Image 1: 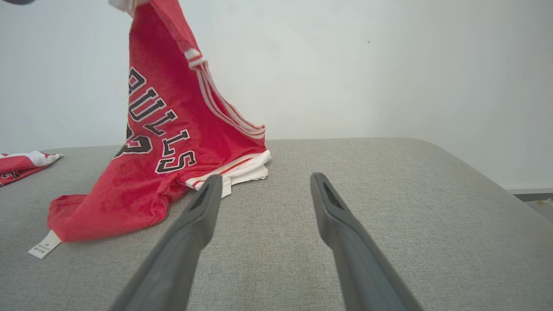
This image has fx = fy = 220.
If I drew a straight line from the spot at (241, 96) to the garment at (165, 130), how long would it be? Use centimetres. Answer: 39.3 centimetres.
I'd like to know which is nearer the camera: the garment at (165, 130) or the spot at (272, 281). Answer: The spot at (272, 281).
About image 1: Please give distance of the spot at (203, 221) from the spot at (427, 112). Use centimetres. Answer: 78.2 centimetres.
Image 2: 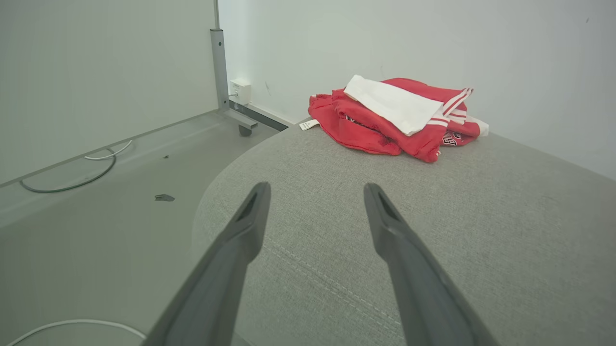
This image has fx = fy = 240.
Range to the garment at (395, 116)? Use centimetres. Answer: 32.7 centimetres.
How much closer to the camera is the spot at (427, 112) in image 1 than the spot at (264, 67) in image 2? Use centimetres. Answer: 27.3 centimetres.
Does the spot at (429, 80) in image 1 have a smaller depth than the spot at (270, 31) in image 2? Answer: Yes.
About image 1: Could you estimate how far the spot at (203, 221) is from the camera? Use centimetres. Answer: 8.6 centimetres.
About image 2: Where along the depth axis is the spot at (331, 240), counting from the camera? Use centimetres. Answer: 23.9 centimetres.
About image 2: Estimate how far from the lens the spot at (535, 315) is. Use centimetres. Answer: 18.7 centimetres.
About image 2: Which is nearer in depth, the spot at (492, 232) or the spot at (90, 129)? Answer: The spot at (492, 232).
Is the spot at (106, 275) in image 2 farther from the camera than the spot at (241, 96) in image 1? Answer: No.
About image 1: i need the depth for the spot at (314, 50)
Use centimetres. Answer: 62.4 centimetres.
